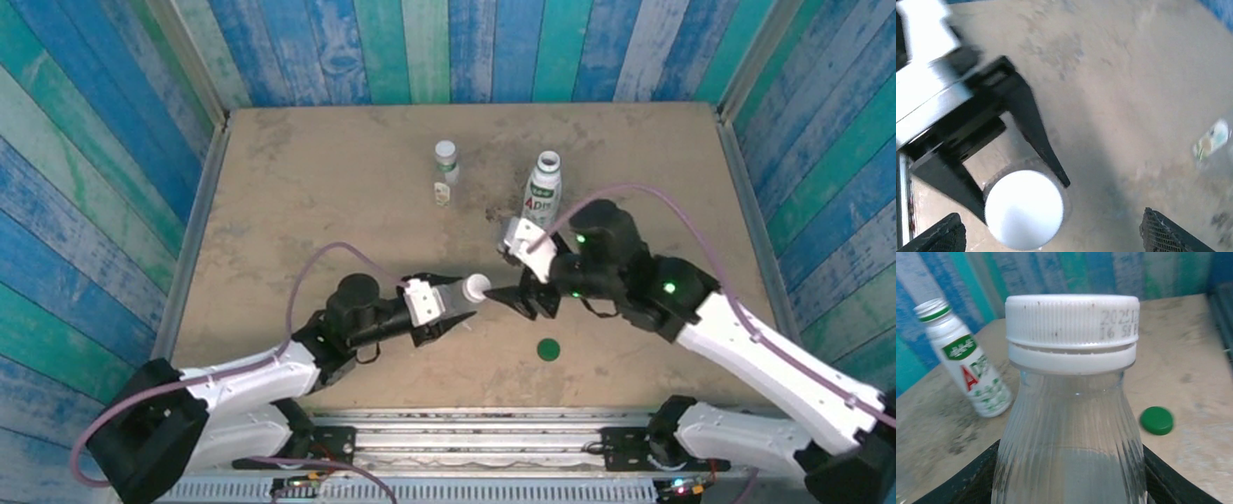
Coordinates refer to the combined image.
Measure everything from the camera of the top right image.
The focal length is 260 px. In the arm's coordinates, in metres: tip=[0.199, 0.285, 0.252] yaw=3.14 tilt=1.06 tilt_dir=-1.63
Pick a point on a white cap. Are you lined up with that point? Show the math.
White cap: at (1024, 208)
Going straight down, the gripper lands at: (1046, 244)
Error right in the image ≈ -0.011 m
Error up in the image ≈ 0.016 m
Image right, in the arm's axes = (cos(yaw), sin(yaw)) = (cos(3.14), sin(3.14)) = (-1.000, 0.002)
Image up, in the arm's axes = (-sin(yaw), cos(yaw)) = (-0.002, -1.000)
Move = error right * image right + error up * image up = -0.011 * (-1.000, 0.002) + 0.016 * (-0.002, -1.000) = (0.011, -0.016) m
Target = tip + move = (0.199, 0.285) + (0.011, -0.016) = (0.210, 0.269) m
Length of the move = sqrt(0.011^2 + (-0.016)^2) = 0.019 m
Lined up (within 0.02 m)? 0.019 < 0.02, so yes
